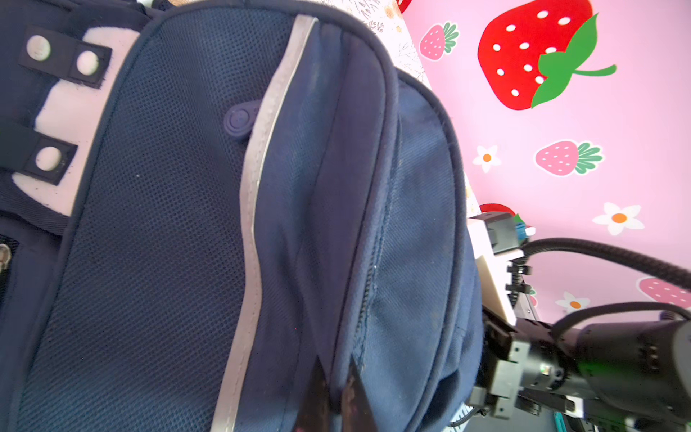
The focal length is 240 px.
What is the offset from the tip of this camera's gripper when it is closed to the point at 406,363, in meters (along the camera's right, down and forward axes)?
(0.029, 0.000, 0.002)

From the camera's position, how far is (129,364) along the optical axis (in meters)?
0.10

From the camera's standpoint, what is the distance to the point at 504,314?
0.616 feet

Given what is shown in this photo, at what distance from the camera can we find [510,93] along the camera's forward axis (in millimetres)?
506

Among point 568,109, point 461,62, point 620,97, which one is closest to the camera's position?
point 620,97

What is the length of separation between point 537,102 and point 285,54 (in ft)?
1.93

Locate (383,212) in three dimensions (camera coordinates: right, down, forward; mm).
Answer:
(15, -4, 76)

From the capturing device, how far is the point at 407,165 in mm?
93

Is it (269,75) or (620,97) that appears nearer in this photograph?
(269,75)

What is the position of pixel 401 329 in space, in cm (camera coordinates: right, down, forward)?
(2.6, 3.8, 9.5)

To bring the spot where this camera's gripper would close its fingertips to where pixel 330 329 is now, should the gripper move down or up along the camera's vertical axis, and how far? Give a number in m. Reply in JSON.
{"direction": "up", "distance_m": 0.018}

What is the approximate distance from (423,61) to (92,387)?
2.475 feet

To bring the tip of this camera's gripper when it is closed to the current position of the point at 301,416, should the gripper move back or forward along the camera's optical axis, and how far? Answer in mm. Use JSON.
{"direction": "back", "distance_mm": 29}

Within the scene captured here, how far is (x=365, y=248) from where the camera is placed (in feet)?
0.25

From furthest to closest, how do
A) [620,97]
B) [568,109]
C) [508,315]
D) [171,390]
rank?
[568,109]
[620,97]
[508,315]
[171,390]

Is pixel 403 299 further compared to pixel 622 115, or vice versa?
pixel 622 115

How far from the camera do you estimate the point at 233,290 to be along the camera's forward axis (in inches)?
4.23

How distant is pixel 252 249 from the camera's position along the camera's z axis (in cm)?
10.5

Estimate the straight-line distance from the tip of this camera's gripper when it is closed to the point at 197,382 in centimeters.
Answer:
5.9

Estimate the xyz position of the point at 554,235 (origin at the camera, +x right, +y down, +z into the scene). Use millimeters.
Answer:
(490, 20, 539)

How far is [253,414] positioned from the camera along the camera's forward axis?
10.0cm

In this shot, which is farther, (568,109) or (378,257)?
(568,109)

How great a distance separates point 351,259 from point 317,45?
83mm

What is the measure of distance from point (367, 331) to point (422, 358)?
2.7 cm

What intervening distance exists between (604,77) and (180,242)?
2.106 ft

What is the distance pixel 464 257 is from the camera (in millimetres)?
95
